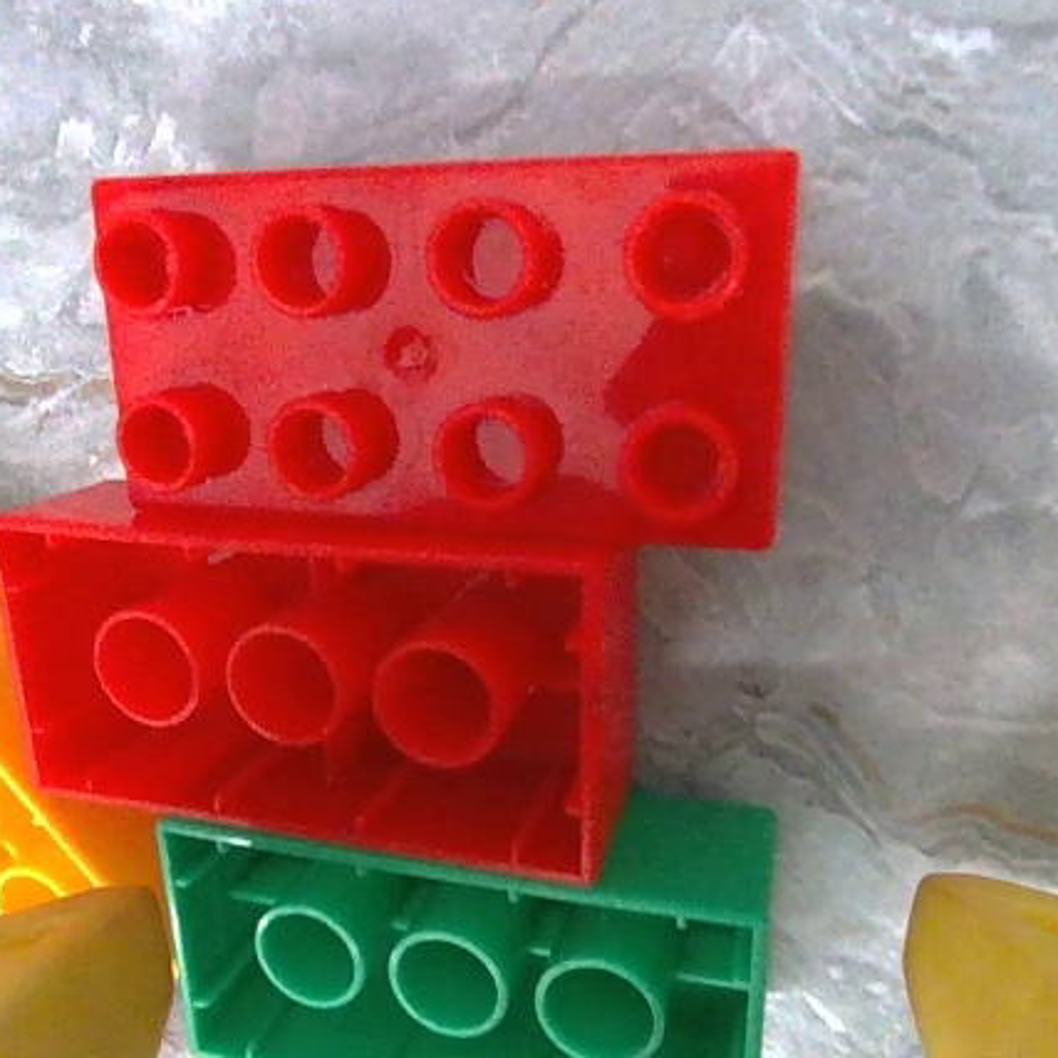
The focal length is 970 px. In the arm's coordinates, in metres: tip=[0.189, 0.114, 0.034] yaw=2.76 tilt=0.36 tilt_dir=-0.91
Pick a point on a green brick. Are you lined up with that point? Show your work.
Green brick: at (476, 960)
Going straight down, the gripper lands at: (543, 922)
Gap right in the picture ≈ -0.010 m
Gap up in the picture ≈ -0.010 m
Picture right, in the arm's axes = (cos(yaw), sin(yaw)) = (cos(2.76), sin(2.76)) = (-0.928, 0.372)
Picture up, in the arm's axes = (-sin(yaw), cos(yaw)) = (-0.372, -0.928)
Move = gap right × picture right + gap up × picture up = -0.010 × (-0.928, 0.372) + (-0.010) × (-0.372, -0.928) = (0.013, 0.006) m
New position = tip + move = (0.189, 0.114) + (0.013, 0.006) = (0.202, 0.120) m
Length of the move = √(0.013² + 0.006²) = 0.014 m
Lined up (within 0.02 m)? 0.014 < 0.02, so yes
